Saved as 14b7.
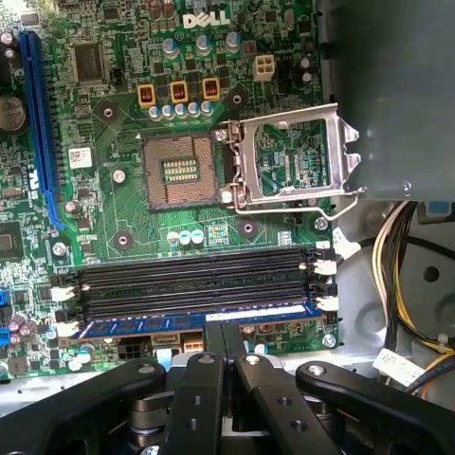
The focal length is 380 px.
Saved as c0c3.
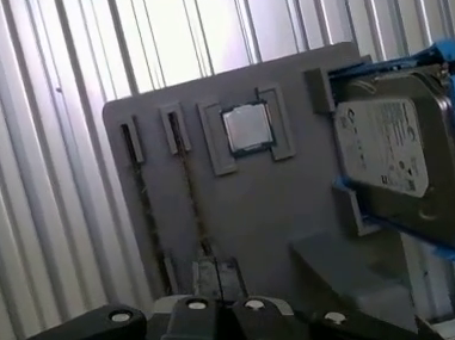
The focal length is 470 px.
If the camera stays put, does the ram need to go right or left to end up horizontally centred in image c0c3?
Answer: right
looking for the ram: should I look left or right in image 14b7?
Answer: left
